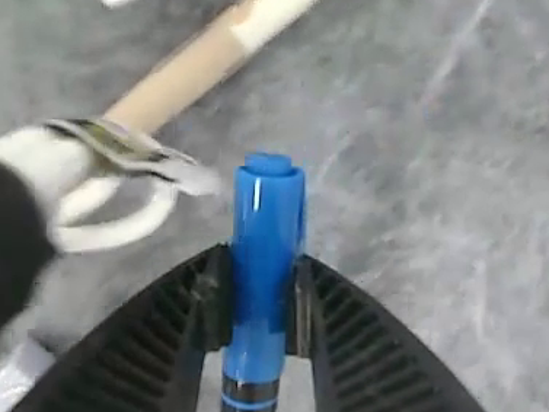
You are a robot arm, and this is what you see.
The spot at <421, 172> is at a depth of 164 millimetres.
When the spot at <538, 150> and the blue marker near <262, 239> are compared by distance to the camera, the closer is the blue marker near <262, 239>.
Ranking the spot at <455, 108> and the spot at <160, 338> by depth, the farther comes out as the spot at <455, 108>.
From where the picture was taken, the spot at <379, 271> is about 175 millimetres away.
